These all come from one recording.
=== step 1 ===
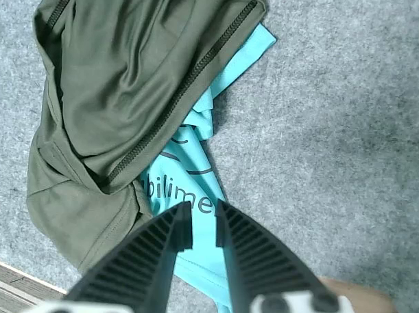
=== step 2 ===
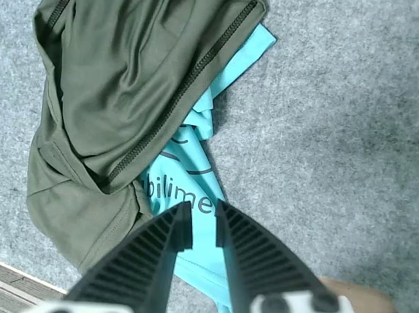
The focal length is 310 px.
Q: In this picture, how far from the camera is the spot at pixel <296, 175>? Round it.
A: roughly 24 cm
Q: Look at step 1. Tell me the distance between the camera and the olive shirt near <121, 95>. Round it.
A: roughly 24 cm
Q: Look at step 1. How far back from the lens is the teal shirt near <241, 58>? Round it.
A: roughly 25 cm
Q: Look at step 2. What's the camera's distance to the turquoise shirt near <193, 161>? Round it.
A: roughly 25 cm
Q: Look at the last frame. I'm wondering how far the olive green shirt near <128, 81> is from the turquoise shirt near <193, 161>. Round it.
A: roughly 8 cm
